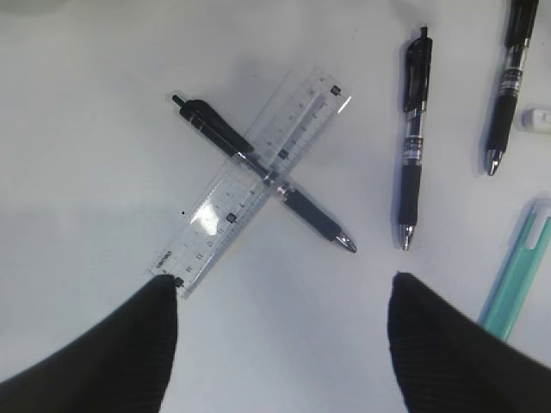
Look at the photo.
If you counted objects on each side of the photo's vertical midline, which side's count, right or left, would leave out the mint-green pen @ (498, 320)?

left

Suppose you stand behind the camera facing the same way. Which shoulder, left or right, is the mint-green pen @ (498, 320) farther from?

left

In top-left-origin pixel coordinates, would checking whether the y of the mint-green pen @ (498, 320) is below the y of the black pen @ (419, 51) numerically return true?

no

